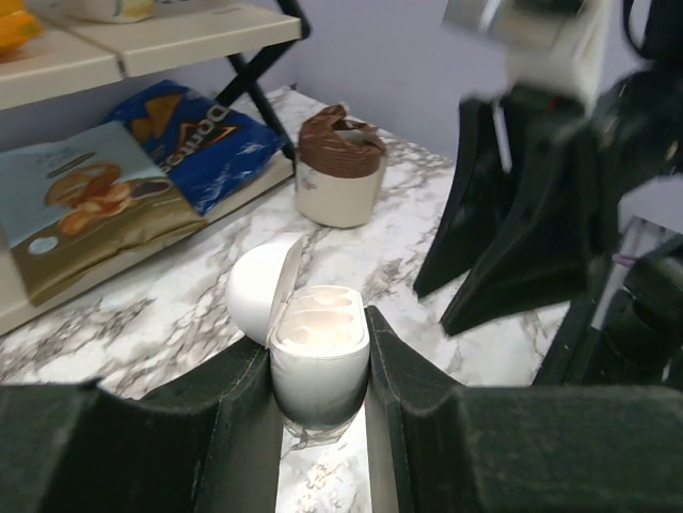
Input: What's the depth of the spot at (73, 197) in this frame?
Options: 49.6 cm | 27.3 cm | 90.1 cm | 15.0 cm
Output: 49.6 cm
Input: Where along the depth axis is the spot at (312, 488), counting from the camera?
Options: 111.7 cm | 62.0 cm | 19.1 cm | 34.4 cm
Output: 34.4 cm
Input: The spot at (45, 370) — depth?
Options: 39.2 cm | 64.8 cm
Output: 39.2 cm
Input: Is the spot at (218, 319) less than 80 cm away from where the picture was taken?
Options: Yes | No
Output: Yes
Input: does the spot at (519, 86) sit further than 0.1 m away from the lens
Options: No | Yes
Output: Yes
